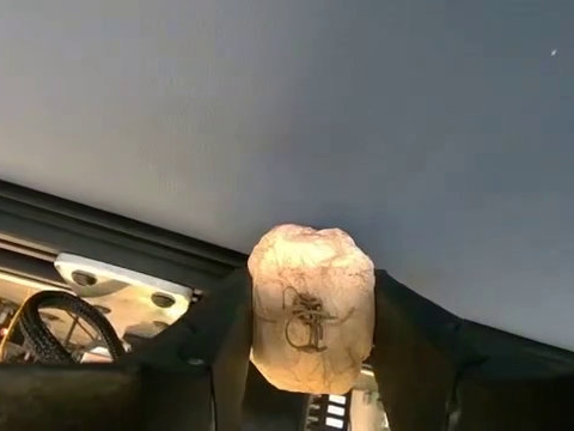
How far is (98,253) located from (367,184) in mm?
101

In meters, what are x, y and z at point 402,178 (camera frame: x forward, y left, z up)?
(0.099, -0.029, 0.009)

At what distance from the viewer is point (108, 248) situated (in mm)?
142

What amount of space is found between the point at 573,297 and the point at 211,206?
128 mm

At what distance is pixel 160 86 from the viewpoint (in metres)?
0.087

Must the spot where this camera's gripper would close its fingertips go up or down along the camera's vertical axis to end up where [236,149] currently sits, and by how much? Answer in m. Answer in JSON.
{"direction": "up", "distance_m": 0.038}

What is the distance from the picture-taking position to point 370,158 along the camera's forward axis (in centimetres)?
9.5

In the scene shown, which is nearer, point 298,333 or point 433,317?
point 433,317

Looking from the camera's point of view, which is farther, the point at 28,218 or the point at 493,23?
the point at 28,218

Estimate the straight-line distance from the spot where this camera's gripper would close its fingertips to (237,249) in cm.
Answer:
5.0

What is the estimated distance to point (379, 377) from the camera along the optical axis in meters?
0.094

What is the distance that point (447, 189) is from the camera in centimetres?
9.9

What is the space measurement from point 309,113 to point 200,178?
0.044 m

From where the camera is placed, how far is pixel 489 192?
0.318 feet

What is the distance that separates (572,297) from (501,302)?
0.022 meters

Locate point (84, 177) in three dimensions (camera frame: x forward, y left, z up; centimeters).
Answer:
(12.8, 6.8, 1.3)

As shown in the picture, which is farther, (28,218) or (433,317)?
(28,218)

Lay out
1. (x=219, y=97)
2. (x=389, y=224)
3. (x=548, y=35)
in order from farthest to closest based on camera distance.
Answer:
(x=389, y=224) > (x=219, y=97) > (x=548, y=35)

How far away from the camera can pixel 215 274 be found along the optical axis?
148mm

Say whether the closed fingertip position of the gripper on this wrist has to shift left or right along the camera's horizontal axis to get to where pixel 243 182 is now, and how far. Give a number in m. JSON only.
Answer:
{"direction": "left", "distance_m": 0.020}

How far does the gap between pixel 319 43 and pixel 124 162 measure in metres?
0.072

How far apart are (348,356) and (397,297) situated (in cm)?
2.2

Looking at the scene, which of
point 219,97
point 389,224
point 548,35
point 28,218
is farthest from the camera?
point 28,218

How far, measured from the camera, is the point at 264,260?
102 millimetres

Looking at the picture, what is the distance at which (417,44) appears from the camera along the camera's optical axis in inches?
2.68

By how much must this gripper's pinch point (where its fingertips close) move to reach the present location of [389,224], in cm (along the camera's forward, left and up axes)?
(0.8, -2.4, 1.8)

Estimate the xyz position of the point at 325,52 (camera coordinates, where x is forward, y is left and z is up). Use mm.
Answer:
(73, -7, 30)
